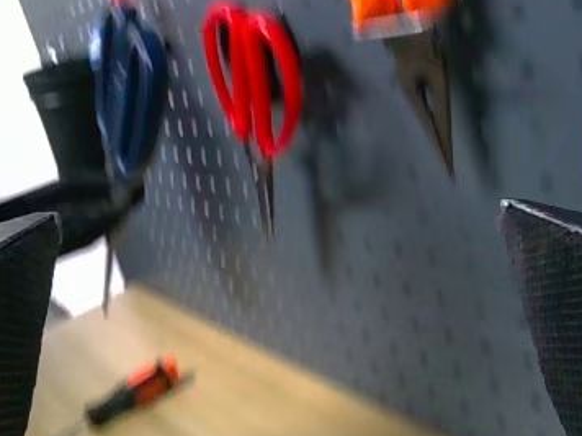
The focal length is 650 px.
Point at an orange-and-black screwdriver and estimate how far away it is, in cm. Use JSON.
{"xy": [129, 389], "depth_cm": 56.7}
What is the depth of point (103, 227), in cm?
35.1
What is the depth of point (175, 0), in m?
0.449
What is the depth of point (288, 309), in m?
0.506
